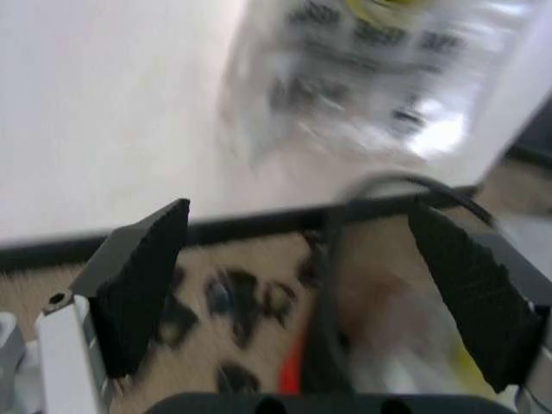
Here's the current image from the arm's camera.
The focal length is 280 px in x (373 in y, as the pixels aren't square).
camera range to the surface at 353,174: 56cm
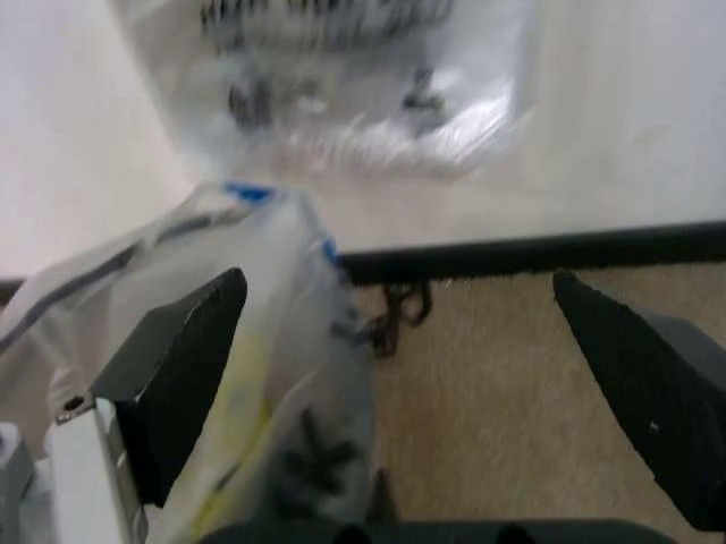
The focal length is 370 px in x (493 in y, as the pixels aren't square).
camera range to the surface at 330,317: 21cm
